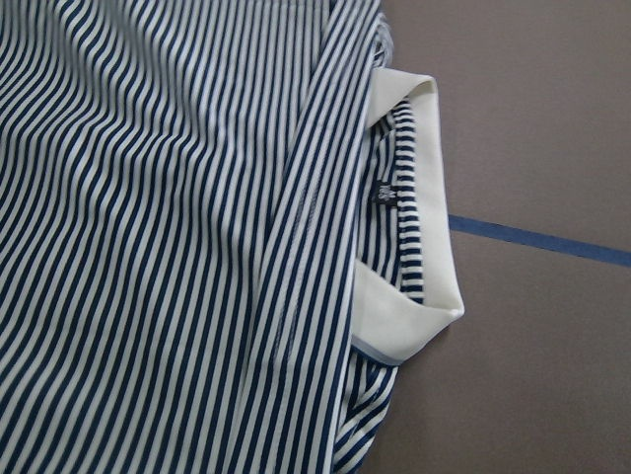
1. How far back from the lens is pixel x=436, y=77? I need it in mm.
320 mm
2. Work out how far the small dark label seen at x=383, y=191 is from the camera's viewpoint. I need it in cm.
25.9 cm
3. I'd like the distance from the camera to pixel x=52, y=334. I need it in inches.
8.5 in
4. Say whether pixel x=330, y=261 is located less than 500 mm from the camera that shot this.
yes
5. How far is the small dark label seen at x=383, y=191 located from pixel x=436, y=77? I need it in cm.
11.5 cm
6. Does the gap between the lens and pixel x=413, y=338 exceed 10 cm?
yes
